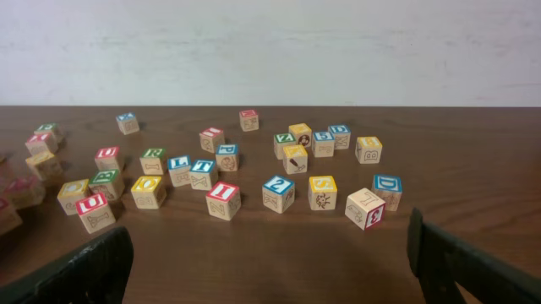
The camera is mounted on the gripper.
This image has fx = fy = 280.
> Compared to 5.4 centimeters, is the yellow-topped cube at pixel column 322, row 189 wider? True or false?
False
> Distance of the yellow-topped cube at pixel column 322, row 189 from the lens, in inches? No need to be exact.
13 inches
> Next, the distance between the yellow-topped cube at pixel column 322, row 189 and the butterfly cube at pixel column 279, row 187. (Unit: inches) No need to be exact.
2 inches
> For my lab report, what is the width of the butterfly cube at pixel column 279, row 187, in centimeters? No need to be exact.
4 centimeters
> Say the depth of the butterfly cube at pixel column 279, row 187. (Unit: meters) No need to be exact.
0.33 meters
